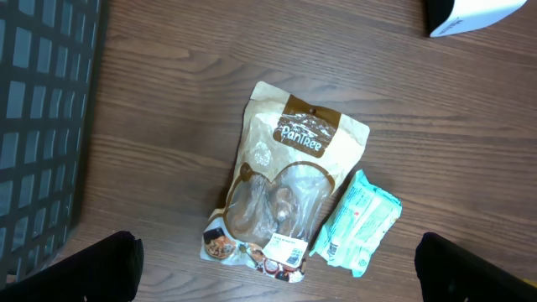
If this image were a map with north pointing up, which of the brown snack pouch or the teal packet at (366, 213) would lie further north?
the brown snack pouch
Starting at the middle of the photo, does the path to the teal packet at (366, 213) head towards or away from the right border?
towards
As the wrist camera sees it, which direction, right or left, brings the gripper toward contact with the brown snack pouch?
right
